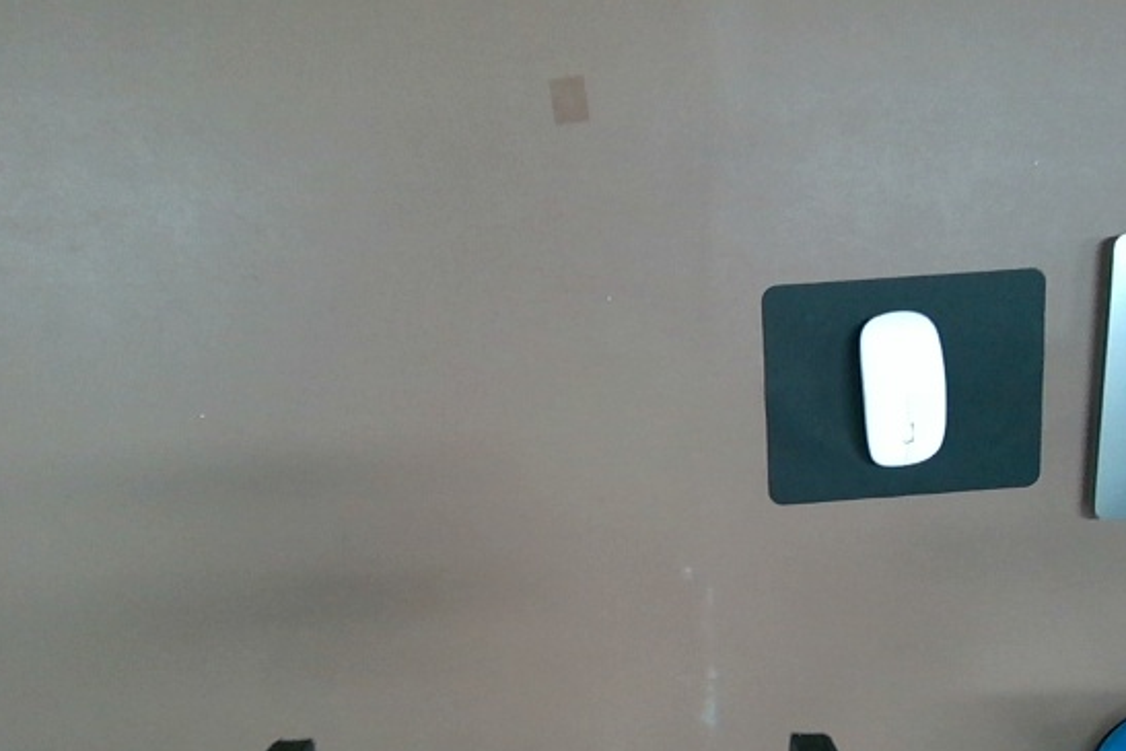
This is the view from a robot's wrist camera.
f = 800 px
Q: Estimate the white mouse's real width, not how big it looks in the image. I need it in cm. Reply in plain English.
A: Just about 6.1 cm.
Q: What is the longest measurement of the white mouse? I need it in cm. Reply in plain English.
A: Around 11.0 cm, longest side.
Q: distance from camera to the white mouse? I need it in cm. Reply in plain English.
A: The white mouse sits about 57.0 cm away.
